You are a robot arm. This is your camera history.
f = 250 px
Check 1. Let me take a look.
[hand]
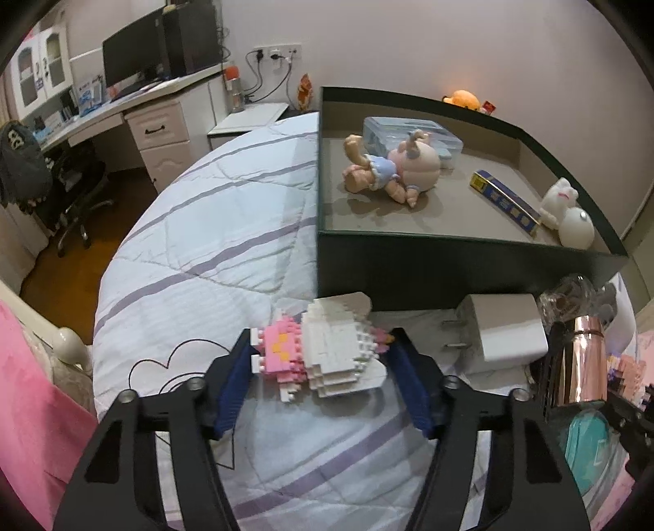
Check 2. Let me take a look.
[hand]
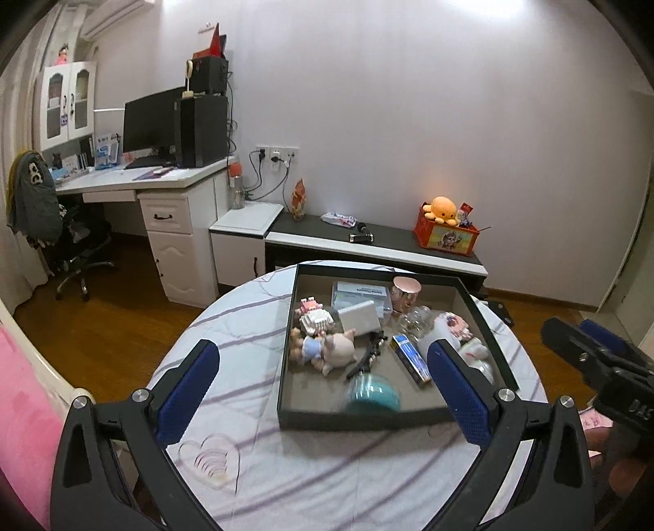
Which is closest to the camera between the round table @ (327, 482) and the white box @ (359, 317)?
The round table is nearer.
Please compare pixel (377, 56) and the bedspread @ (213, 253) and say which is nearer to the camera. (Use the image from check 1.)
It's the bedspread @ (213, 253).
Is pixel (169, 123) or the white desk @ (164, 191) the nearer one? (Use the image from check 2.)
Going with the white desk @ (164, 191).
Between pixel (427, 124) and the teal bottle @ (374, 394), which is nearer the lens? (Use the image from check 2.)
That would be the teal bottle @ (374, 394).
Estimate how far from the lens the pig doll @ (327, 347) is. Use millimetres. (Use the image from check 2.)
280 millimetres, roughly.
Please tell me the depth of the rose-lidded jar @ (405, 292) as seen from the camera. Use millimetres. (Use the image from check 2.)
Roughly 356 millimetres.
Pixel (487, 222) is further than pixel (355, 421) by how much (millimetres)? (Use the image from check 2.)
Looks like 1147 millimetres.
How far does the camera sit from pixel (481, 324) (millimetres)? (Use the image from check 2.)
Depth: 310 millimetres.
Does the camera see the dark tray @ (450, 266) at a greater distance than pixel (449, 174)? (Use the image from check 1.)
No.
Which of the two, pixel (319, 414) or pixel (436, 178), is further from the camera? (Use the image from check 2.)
The farther one is pixel (436, 178).
